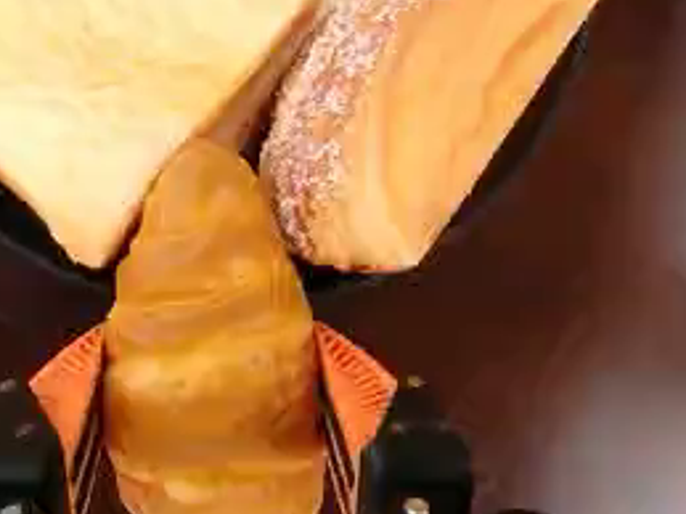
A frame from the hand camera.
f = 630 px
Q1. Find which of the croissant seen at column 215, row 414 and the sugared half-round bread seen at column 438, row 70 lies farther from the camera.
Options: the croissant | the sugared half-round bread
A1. the sugared half-round bread

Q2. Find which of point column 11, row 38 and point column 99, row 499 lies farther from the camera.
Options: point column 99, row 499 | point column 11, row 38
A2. point column 99, row 499

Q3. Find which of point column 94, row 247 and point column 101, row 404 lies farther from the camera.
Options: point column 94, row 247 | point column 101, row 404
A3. point column 94, row 247

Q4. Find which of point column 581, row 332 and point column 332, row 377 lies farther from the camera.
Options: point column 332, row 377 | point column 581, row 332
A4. point column 581, row 332

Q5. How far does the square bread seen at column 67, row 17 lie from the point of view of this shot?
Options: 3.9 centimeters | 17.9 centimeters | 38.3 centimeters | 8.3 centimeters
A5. 17.9 centimeters

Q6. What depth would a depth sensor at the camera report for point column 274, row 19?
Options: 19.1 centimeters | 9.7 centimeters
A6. 19.1 centimeters

